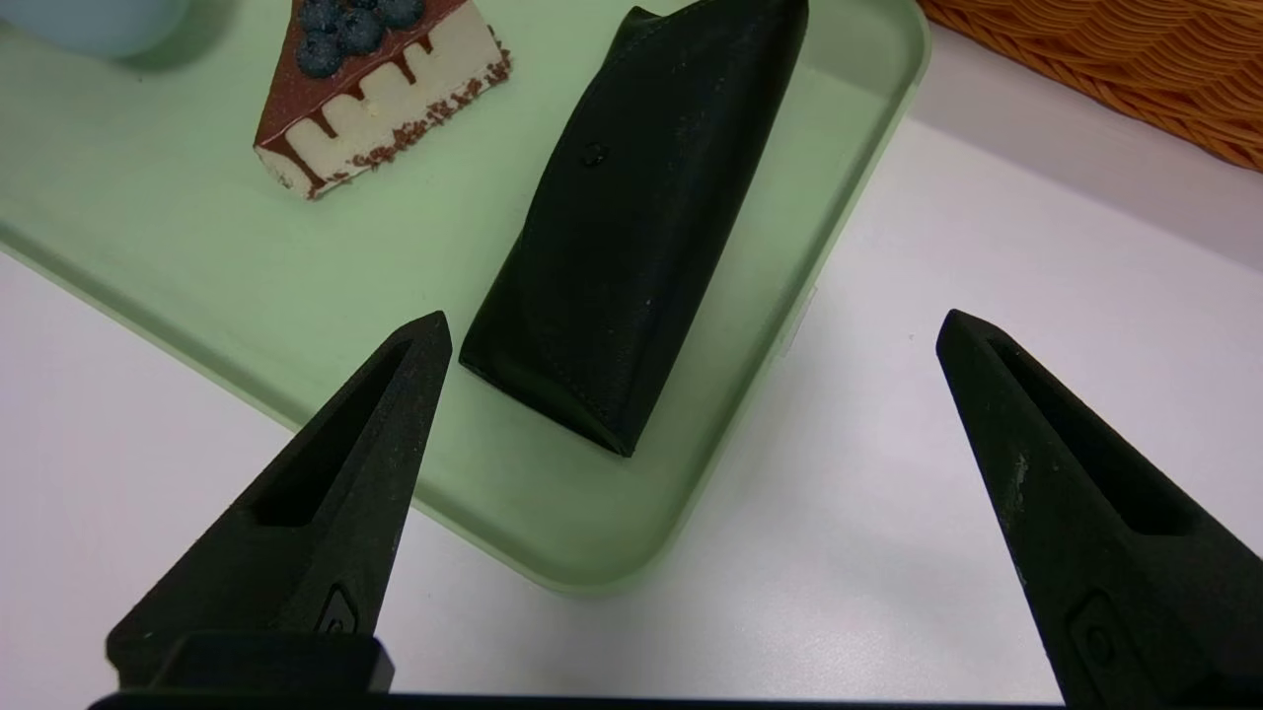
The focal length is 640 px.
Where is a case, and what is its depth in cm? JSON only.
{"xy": [631, 228], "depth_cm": 20.6}
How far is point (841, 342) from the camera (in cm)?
23.6
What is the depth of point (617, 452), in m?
0.215
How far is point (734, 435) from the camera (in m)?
0.229
